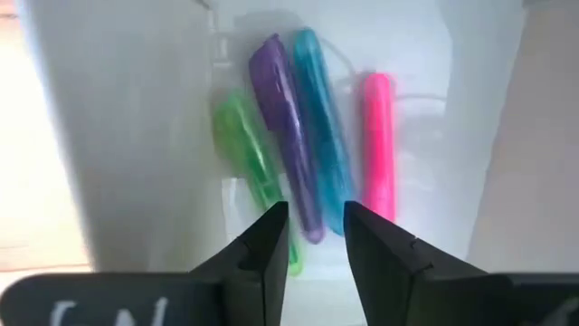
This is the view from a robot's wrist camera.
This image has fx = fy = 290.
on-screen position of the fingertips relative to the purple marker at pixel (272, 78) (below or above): below
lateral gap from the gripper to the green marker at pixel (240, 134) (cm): 3.1 to the left
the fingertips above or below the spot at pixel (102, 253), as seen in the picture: above
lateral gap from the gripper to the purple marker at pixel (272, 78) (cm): 1.7 to the left
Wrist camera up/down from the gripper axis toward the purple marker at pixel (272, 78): up
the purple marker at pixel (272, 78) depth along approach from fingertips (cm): 1.3
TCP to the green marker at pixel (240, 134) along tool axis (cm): 1.7
